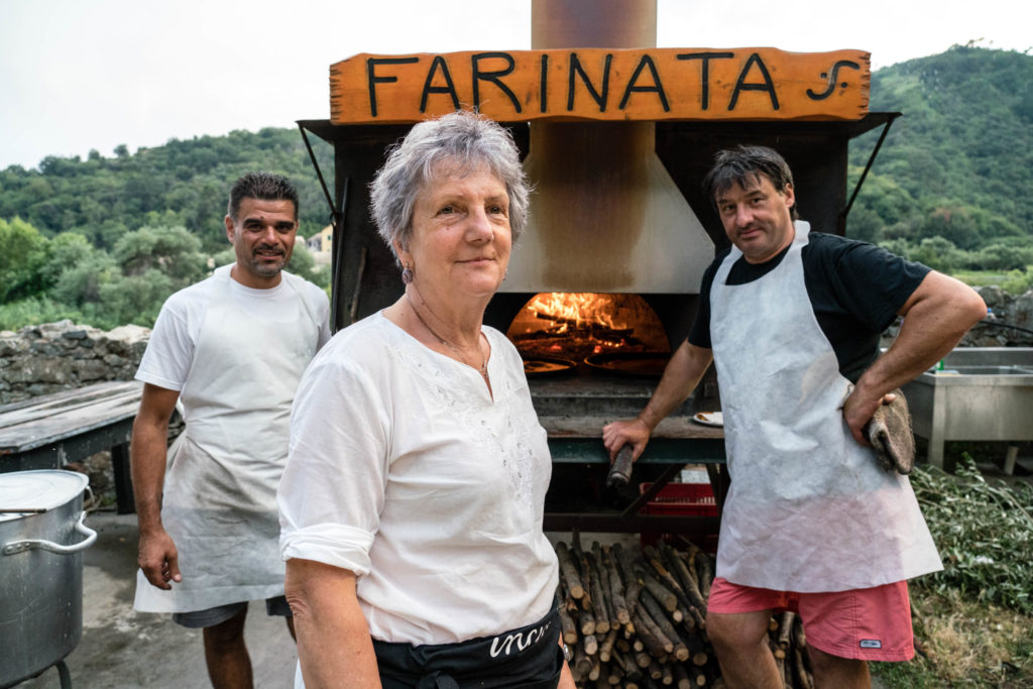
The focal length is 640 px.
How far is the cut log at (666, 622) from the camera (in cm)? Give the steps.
Opposite edges: (643, 591), (686, 660)
True size ≈ 35.8 cm
Size in the image = √((686 - 643)² + (660 - 591)²) = 81 px
Depth = focal length · true size / size in the image = 640 · 35.8 / 81 = 282.9 cm
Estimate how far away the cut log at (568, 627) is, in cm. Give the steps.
Opposite edges: (563, 604), (570, 645)
True size ≈ 18.0 cm
Size in the image = √((570 - 563)² + (645 - 604)²) = 42 px
Depth = focal length · true size / size in the image = 640 · 18.0 / 42 = 274.3 cm
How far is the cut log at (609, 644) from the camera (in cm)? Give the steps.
Opposite edges: (611, 629), (602, 662)
True size ≈ 14.9 cm
Size in the image = √((611 - 602)² + (662 - 629)²) = 34 px
Depth = focal length · true size / size in the image = 640 · 14.9 / 34 = 280.5 cm
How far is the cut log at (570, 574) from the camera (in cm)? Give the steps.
Opposite edges: (558, 542), (579, 600)
True size ≈ 29.7 cm
Size in the image = √((579 - 558)² + (600 - 542)²) = 62 px
Depth = focal length · true size / size in the image = 640 · 29.7 / 62 = 306.6 cm
